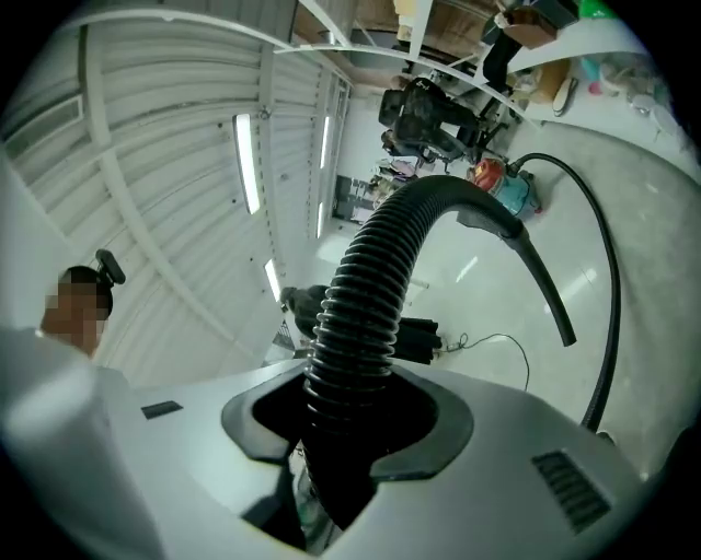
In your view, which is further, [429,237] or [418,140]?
[429,237]

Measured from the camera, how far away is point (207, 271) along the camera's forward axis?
6.323ft

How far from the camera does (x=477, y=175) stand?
77.7 centimetres

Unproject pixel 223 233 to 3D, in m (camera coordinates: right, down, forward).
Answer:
(-1.816, -0.652, 2.048)

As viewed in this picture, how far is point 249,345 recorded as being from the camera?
3465mm

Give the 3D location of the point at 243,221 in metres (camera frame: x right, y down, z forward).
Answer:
(-1.716, -0.929, 2.380)

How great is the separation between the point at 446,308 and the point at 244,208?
10.189 ft

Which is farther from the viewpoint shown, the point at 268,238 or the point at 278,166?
the point at 268,238

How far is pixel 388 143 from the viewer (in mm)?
2081

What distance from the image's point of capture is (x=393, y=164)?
8.445ft

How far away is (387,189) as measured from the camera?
276.0 cm

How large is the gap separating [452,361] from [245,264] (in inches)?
130.77

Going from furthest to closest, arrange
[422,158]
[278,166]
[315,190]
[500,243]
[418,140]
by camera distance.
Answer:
[315,190]
[278,166]
[422,158]
[418,140]
[500,243]

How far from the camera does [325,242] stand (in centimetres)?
568.9

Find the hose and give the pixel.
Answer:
(367, 295)

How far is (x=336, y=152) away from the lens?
14.910ft

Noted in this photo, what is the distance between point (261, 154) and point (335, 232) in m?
4.002

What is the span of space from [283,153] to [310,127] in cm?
126.7
